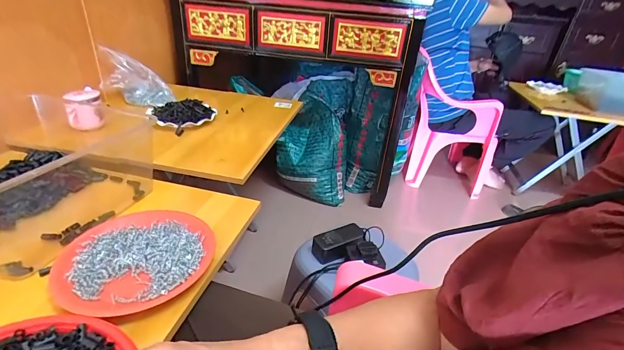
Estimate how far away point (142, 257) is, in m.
0.430
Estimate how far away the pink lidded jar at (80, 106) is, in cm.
80.7
